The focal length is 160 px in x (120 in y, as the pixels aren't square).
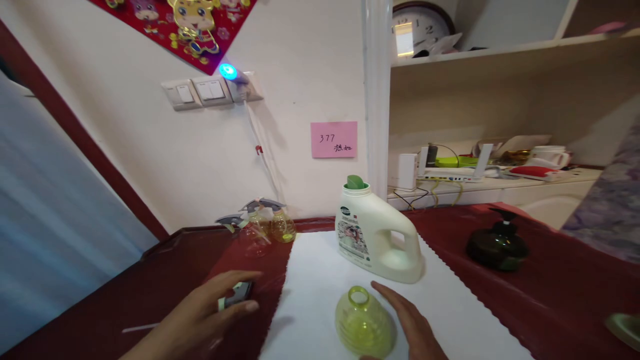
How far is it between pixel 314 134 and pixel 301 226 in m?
0.423

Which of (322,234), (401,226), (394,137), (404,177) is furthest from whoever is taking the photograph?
(394,137)

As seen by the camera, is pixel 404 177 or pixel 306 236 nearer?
pixel 306 236

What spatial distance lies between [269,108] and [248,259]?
1.887ft

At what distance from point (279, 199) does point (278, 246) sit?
201mm

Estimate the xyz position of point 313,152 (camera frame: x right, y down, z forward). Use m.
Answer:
(-0.003, -0.114, 0.501)

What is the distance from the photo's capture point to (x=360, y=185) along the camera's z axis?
32.8cm

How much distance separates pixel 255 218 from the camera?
1.743 ft

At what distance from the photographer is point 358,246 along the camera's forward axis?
34.8cm

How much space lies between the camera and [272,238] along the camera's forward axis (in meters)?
0.525

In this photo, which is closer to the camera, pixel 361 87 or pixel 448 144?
pixel 361 87

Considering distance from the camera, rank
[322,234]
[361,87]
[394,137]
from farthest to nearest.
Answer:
[394,137]
[322,234]
[361,87]

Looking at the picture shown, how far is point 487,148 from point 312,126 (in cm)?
61.1

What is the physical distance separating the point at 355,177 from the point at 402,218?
13.5cm

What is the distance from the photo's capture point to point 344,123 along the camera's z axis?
0.462 metres

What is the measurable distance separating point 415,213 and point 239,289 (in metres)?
0.596

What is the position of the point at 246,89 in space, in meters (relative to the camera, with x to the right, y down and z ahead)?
(-0.176, -0.307, 0.406)

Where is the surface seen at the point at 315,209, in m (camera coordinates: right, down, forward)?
(0.004, 0.153, 0.612)

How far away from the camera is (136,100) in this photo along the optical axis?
438 millimetres

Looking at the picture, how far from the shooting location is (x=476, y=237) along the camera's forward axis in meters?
0.369

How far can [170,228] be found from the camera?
26.50 inches

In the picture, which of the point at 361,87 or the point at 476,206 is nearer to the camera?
the point at 361,87

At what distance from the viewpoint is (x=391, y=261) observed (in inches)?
12.67
